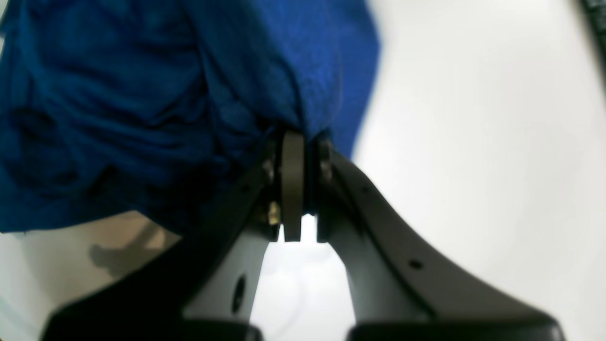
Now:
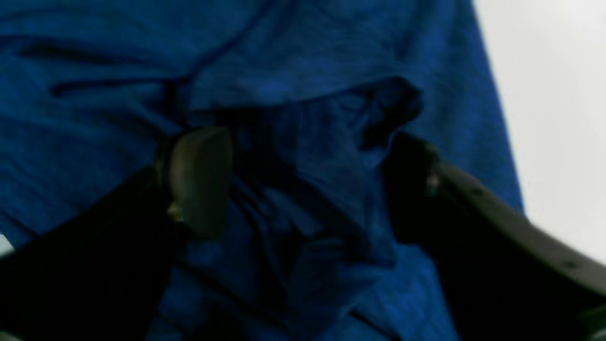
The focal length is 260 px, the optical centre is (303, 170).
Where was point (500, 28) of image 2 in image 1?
[386, 97]
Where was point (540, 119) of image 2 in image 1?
[412, 144]
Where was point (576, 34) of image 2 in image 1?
[422, 100]
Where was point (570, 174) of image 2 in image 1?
[431, 173]
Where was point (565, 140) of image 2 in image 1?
[425, 155]
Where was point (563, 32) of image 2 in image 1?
[416, 99]
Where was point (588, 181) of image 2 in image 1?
[441, 176]
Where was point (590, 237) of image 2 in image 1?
[448, 208]
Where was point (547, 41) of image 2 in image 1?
[409, 104]
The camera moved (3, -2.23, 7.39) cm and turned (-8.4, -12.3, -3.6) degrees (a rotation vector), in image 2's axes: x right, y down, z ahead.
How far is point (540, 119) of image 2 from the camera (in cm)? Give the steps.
In image 1: (412, 144)
Lens distortion: small
Corrected for the turn = (412, 144) rotated by (8.4, 12.3, 3.6) degrees = (493, 109)
Shift in x = 493 - 540 = -47 px
Pixels from centre = 493 - 303 = 190 px
Depth = (focal length * move right - pixels from centre * move ahead) / shift = (260 * 3 - 190 * 7.39) / (-47) = (780 - 1404.1) / (-47) = -624.1 / (-47) = 13.3 cm
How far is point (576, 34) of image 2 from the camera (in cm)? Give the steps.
In image 1: (422, 100)
Lens distortion: too large to triangulate
Estimated depth ~ 11.7 cm
